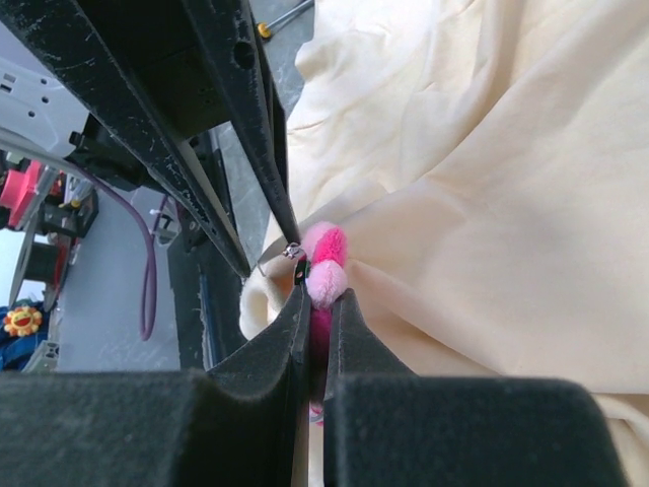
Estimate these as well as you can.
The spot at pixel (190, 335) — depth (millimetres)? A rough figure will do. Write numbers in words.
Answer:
Four hundred sixty-five millimetres.
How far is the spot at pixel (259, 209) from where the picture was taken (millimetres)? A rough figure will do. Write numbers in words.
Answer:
Four hundred forty-eight millimetres.
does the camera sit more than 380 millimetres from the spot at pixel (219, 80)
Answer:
No.
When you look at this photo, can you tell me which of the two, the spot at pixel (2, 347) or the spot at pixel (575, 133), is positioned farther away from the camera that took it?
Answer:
The spot at pixel (2, 347).
